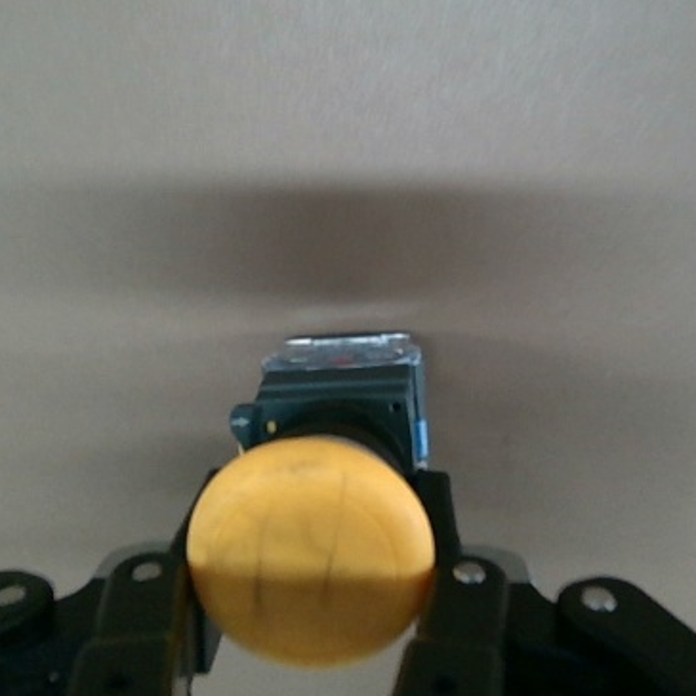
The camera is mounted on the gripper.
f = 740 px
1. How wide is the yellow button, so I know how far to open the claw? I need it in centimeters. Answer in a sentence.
The yellow button measures 3.7 centimetres across.
